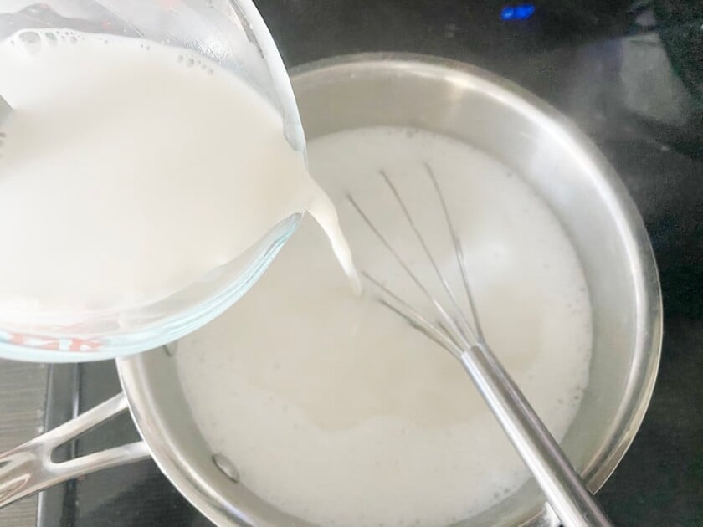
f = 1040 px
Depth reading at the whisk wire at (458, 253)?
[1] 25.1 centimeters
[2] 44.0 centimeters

[2] 44.0 centimeters

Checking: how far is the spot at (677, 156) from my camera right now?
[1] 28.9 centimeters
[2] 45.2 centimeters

[2] 45.2 centimeters

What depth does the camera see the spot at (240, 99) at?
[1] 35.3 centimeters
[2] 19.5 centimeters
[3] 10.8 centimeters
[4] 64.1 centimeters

[1] 35.3 centimeters

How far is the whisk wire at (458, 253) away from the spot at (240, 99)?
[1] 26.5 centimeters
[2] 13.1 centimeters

[2] 13.1 centimeters

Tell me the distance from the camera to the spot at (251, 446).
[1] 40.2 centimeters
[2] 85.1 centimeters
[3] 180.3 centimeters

[1] 40.2 centimeters

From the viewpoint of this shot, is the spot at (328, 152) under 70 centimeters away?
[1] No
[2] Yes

[2] Yes

